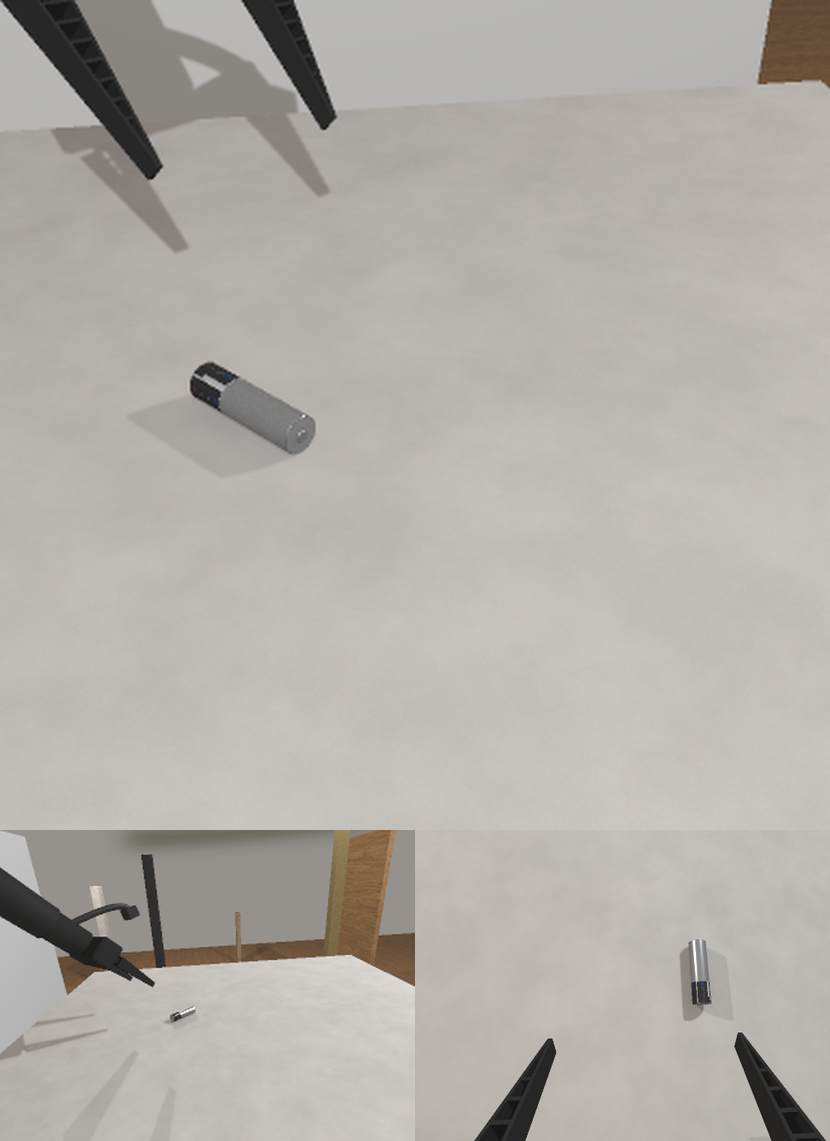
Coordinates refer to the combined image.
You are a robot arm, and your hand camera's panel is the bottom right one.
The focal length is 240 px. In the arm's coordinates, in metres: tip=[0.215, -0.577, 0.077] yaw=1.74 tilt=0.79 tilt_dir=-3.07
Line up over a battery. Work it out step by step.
Battery: pixel (699, 973)
Where the gripper would land, going straight down: (636, 1036)
Gap right in the picture ≈ 0.062 m
Gap up in the picture ≈ 0.058 m
Picture right, in the arm's axes = (cos(yaw), sin(yaw)) = (cos(1.74), sin(1.74)) = (-0.168, 0.986)
Picture up, in the arm's axes = (-sin(yaw), cos(yaw)) = (-0.986, -0.168)
Move = gap right · picture right + gap up · picture up = 0.062 · (-0.168, 0.986) + 0.058 · (-0.986, -0.168) = (-0.068, 0.051) m
Target = tip + move = (0.215, -0.577) + (-0.068, 0.051) = (0.147, -0.526) m
Length of the move = √((-0.068)² + 0.051²) = 0.085 m
Lined up before the move (within 0.02 m)? 0.085 ≥ 0.02, so no
